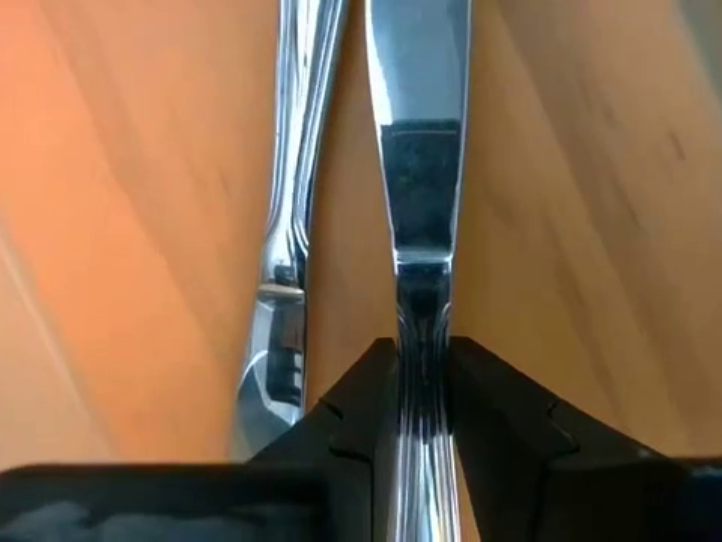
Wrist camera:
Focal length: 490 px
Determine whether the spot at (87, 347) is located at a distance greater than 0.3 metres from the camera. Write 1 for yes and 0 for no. 0
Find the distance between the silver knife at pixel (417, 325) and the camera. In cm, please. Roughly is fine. Around 10 centimetres.
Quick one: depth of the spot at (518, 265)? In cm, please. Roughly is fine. Maybe 11 centimetres.
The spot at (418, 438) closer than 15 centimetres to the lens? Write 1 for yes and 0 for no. 1
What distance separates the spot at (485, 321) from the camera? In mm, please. Maybe 115 millimetres.
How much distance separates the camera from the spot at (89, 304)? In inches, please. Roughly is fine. That's 5 inches.
